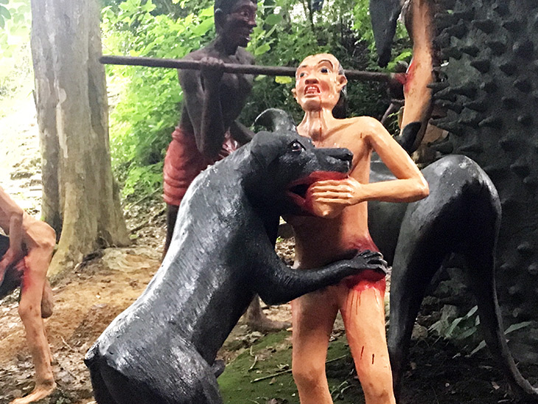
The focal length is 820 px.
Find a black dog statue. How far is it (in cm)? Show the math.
Location: (216, 273)
Opposite edges: (116, 402), (313, 147)
Apparent size = sqrt((313 - 116)**2 + (402 - 147)**2) = 322 px
Actual size ~ 113.3 cm
Distance from the camera = focal length * actual size / apparent size = 820 * 113.3 / 322 = 288.5 cm
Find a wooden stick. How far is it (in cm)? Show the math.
Location: (233, 66)
Opposite edges: (99, 60), (390, 77)
Apparent size = sqrt((390 - 99)**2 + (77 - 60)**2) = 291 px
Actual size ~ 152.3 cm
Distance from the camera = focal length * actual size / apparent size = 820 * 152.3 / 291 = 429.2 cm
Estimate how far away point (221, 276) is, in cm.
285.1
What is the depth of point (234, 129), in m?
4.85
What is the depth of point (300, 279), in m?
2.92
